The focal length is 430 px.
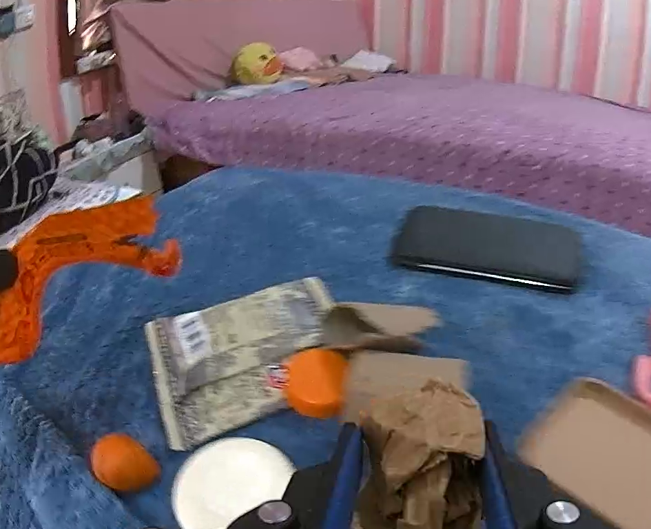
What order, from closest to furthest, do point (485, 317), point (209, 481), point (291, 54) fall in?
1. point (209, 481)
2. point (485, 317)
3. point (291, 54)

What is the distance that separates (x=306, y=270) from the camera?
1.135 feet

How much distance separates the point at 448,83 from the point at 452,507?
223.4 cm

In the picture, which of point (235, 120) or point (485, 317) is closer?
point (485, 317)

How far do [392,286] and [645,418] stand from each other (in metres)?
0.20

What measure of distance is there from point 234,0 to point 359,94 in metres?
1.00

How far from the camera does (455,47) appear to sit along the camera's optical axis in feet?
8.39

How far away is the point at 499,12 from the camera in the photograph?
2281mm

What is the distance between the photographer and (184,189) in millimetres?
538

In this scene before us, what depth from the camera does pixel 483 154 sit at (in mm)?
888

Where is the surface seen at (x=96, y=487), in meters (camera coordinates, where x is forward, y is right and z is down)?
(0.176, -0.126, 0.107)

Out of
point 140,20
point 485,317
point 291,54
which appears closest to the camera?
point 485,317

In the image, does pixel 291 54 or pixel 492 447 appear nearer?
pixel 492 447

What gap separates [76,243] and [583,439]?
0.892 feet

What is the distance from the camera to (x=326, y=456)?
0.628 feet

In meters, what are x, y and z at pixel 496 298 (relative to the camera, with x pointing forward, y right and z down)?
(0.287, 0.122, 0.023)

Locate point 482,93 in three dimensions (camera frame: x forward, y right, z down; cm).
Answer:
(159.1, 61.5, -73.7)

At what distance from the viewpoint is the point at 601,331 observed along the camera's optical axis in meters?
0.24

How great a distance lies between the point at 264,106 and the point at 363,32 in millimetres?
1883

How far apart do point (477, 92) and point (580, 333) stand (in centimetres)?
161.6

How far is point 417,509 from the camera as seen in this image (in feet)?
0.30

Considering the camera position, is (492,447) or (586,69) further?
(586,69)

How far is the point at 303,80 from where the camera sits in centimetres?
196.2
